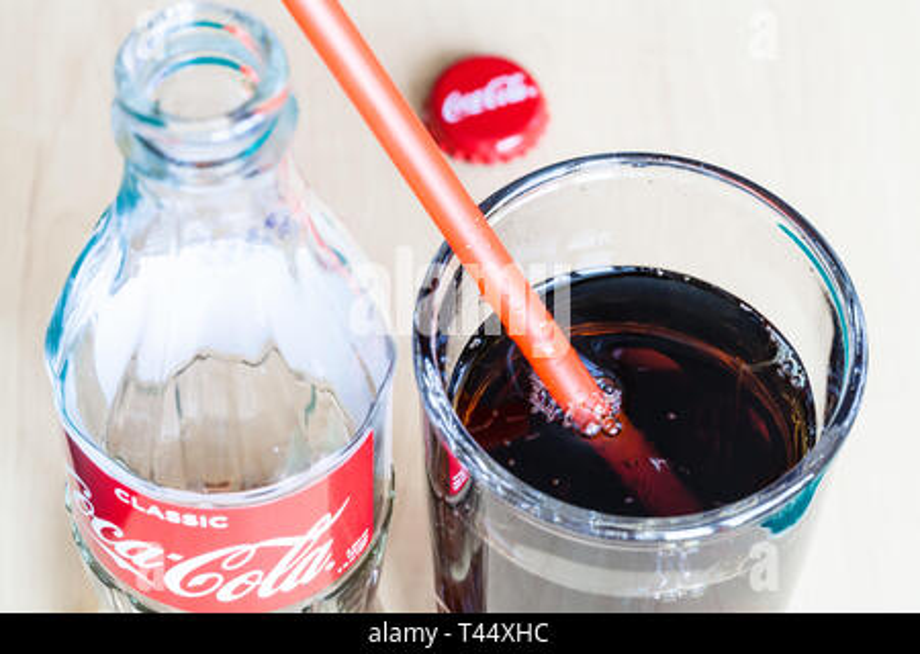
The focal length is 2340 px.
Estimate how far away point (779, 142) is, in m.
0.59
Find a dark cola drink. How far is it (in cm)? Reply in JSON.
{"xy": [665, 395], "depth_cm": 48.1}
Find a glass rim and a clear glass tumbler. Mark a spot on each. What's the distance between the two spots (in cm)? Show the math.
Glass rim: pixel (622, 524), depth ≈ 42.3 cm
Clear glass tumbler: pixel (602, 546), depth ≈ 43.0 cm
Gap across the image ≈ 0.6 cm
Depth gap = 43.0 − 42.3 = 0.7 cm
Straight-line distance = √(gap across the image² + depth gap²) = √(0.6² + 0.7²) = 0.9 cm
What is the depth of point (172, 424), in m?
0.50
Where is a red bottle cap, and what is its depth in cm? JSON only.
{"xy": [485, 111], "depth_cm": 58.4}
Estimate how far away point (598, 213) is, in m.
0.49
